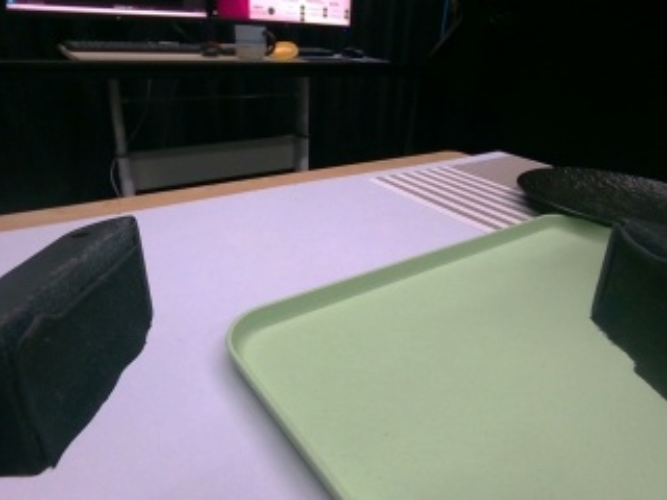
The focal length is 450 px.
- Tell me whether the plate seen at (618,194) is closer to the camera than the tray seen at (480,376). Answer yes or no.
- No.
